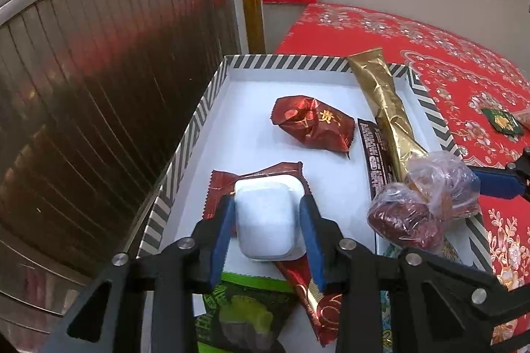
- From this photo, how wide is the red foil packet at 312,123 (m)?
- approximately 0.040 meters
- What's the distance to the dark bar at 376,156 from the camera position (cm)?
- approximately 16.8 centimeters
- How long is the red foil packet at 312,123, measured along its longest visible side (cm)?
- approximately 7.4 centimeters
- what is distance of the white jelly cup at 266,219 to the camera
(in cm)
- approximately 11.4 centimeters
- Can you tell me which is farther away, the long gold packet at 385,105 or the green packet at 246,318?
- the long gold packet
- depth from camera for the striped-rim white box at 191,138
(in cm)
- approximately 17.3 centimeters
